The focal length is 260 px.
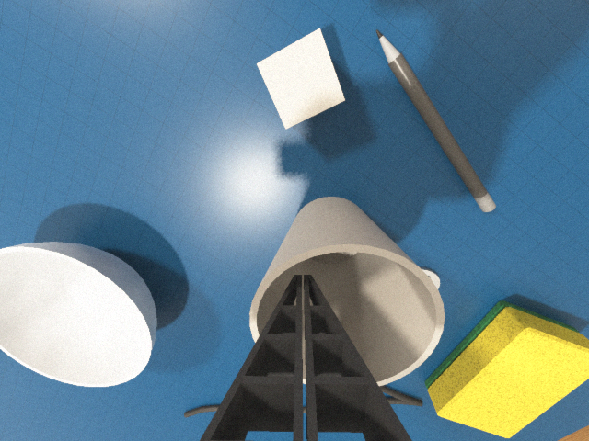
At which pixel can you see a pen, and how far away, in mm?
(435, 124), 148 mm

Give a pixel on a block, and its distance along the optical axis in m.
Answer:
(302,79), 0.122 m

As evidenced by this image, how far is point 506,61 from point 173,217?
0.745 feet

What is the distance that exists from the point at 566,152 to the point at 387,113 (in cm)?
11.1

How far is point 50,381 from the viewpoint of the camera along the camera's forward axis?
28.0 centimetres

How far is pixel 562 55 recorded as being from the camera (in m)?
0.138

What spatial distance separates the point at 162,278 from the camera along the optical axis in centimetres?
21.5

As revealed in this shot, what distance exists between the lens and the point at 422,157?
0.537 ft

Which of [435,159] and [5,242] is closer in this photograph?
[435,159]

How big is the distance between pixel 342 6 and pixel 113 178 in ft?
0.589

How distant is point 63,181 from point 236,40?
157 mm

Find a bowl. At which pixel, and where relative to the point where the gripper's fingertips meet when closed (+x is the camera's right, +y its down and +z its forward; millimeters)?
[75, 313], offset (-194, 50, 96)

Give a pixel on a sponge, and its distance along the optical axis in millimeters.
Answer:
(509,370), 191 millimeters

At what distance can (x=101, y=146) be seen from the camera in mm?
174

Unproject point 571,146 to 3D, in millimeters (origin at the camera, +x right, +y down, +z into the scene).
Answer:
(167, -45, 156)

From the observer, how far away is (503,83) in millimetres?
145

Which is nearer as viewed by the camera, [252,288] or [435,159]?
[435,159]

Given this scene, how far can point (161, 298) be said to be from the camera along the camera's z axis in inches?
8.78

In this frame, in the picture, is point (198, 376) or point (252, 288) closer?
point (252, 288)

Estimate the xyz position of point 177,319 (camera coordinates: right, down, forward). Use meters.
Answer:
(-0.105, 0.088, 0.232)

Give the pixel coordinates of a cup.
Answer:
(357,287)

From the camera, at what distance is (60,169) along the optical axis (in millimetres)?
182
